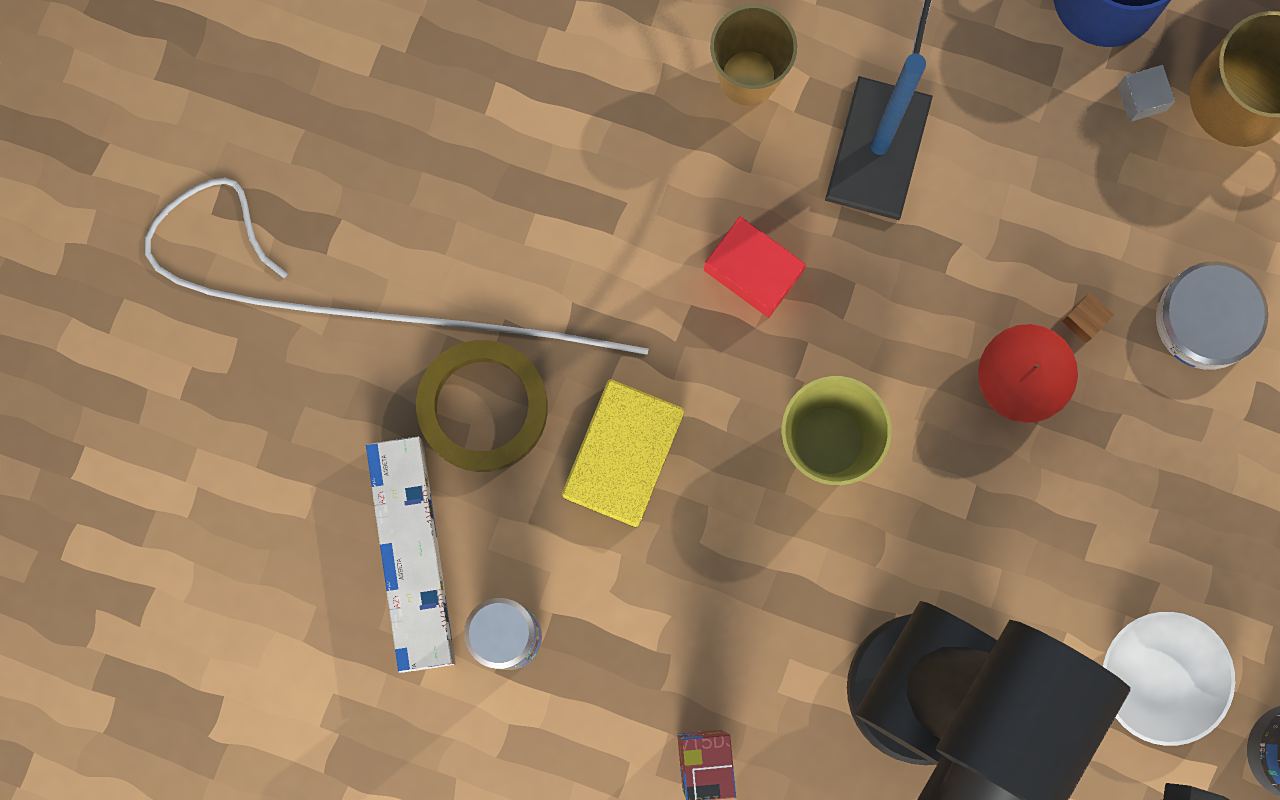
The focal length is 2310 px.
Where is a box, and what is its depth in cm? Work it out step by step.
Position in the image: (754, 267)
Endpoints: (720, 242), (787, 291)
Apparent size = sqrt((787 - 720)^2 + (291 - 242)^2) = 83 px
Real size ≈ 6.7 cm
Distance from the camera = focal length * real size / apparent size = 2310 * 6.7 / 83 = 186.5 cm
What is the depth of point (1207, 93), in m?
1.867
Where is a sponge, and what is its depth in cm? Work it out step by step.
Position in the image: (623, 453)
Endpoints: (599, 512), (646, 394)
Apparent size = sqrt((646 - 599)^2 + (512 - 394)^2) = 127 px
Real size ≈ 10.2 cm
Distance from the camera = focal length * real size / apparent size = 2310 * 10.2 / 127 = 185.5 cm
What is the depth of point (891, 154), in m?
1.900
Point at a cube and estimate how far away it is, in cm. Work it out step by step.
Position in the image: (1146, 93)
Endpoints: (1123, 100), (1169, 85)
Apparent size = sqrt((1169 - 1123)^2 + (100 - 85)^2) = 48 px
Real size ≈ 3.9 cm
Distance from the camera = focal length * real size / apparent size = 2310 * 3.9 / 48 = 187.7 cm
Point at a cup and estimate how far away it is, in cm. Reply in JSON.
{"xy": [752, 52], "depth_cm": 192.2}
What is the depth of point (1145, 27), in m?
1.892
